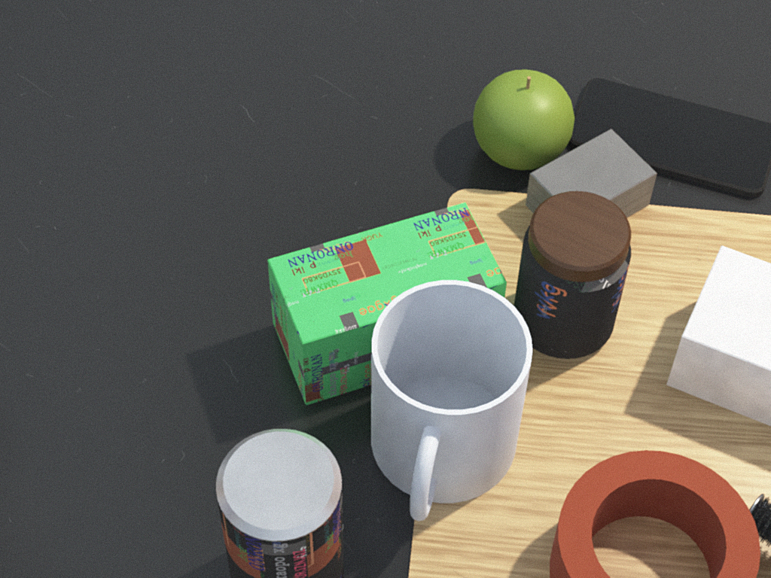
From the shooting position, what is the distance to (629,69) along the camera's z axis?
112.2 centimetres

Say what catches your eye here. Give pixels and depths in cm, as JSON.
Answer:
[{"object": "box", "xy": [359, 287], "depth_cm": 91.3}, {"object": "can", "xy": [281, 507], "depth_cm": 77.2}]

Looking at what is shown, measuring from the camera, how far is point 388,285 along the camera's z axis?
914mm

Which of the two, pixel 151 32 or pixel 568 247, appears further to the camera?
pixel 151 32

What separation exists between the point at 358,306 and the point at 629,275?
210 mm

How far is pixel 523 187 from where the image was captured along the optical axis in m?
1.05

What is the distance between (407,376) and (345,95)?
0.846ft

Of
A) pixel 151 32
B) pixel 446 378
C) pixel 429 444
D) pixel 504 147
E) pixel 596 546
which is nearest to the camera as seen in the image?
pixel 429 444

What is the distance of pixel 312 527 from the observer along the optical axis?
2.523 ft

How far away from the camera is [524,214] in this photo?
103.9 cm

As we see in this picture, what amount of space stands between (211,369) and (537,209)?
23.4 cm

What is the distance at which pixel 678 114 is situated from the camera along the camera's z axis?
108.5 centimetres

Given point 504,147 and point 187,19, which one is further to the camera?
point 187,19

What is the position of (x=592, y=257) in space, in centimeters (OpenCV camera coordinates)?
(12.3, -1.9, 89.3)

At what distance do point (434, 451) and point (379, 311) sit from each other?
0.11 m

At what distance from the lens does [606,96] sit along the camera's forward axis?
1.09m

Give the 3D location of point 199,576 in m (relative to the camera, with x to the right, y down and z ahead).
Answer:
(-0.109, 0.169, 0.881)

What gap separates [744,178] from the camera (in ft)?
3.45
